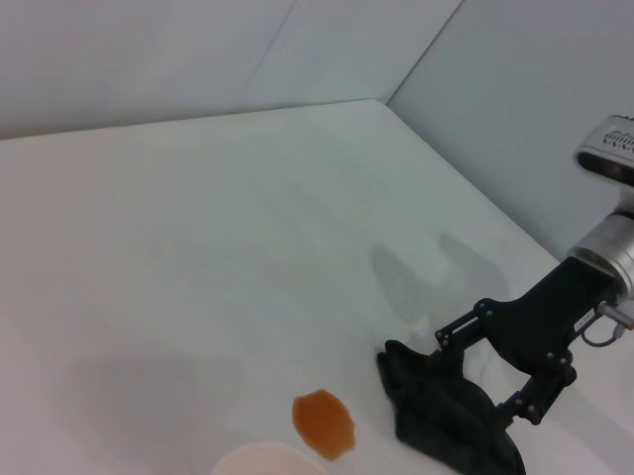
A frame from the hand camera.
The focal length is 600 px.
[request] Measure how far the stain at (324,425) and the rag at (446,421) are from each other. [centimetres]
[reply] They're about 10.2 centimetres apart.
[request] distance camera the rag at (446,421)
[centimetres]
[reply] Estimated at 45.1 centimetres.
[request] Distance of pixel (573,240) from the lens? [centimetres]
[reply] Estimated at 85.0 centimetres.
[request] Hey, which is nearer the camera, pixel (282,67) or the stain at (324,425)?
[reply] Pretty sure it's the stain at (324,425).
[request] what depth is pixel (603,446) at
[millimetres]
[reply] I'd say 585 millimetres.
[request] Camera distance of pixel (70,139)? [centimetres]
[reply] Its depth is about 46.7 centimetres.
